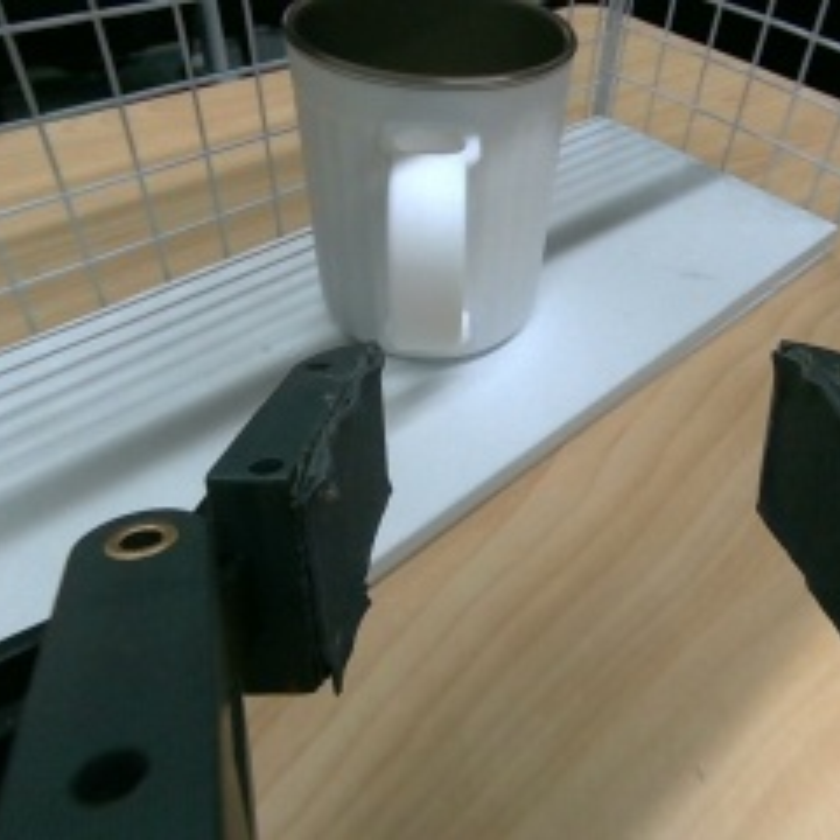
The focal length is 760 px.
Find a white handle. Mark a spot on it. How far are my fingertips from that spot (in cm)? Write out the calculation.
Where the fingertips would meet: pixel (558, 387), depth ≈ 10.8 cm
White handle: pixel (435, 155), depth ≈ 19.9 cm
Ahead = object depth - fingertip depth = 19.9 - 10.8 = 9.1 cm
Right of the fingertips ≈ -2.8 cm
Down from the fingertips ≈ -6.5 cm
Total distance = √(ahead² + right² + down²) = √(9.1² + (-2.8)² + (-6.5)²) = 11.5 cm
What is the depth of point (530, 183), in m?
0.23
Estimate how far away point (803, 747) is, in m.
0.20
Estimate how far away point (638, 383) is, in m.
0.28
